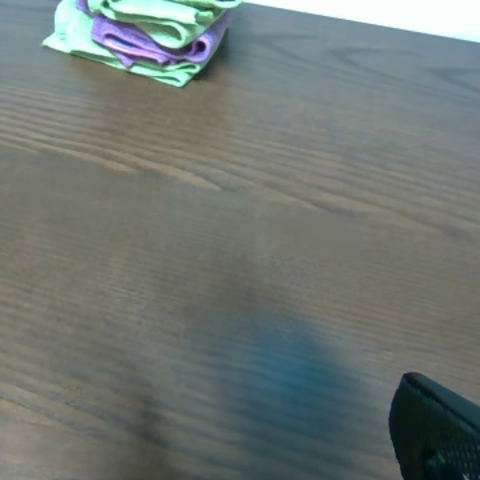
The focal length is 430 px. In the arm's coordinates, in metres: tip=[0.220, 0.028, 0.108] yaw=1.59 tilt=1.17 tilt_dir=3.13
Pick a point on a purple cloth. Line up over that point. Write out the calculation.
Purple cloth: pixel (120, 35)
Going straight down, the gripper lands: below the image
Gap right in the image ≈ -0.057 m
Gap up in the image ≈ 0.338 m
Image right, in the arm's axes = (cos(yaw), sin(yaw)) = (cos(1.59), sin(1.59)) = (-0.019, 1.000)
Image up, in the arm's axes = (-sin(yaw), cos(yaw)) = (-1.000, -0.019)
Move = gap right * image right + gap up * image up = -0.057 * (-0.019, 1.000) + 0.338 * (-1.000, -0.019) = (-0.337, -0.063) m
New position = tip + move = (0.220, 0.028) + (-0.337, -0.063) = (-0.117, -0.035) m
Length of the move = sqrt((-0.337)^2 + (-0.063)^2) = 0.343 m
Lined up to begin with (within 0.02 m)? 0.343 >= 0.02, so no
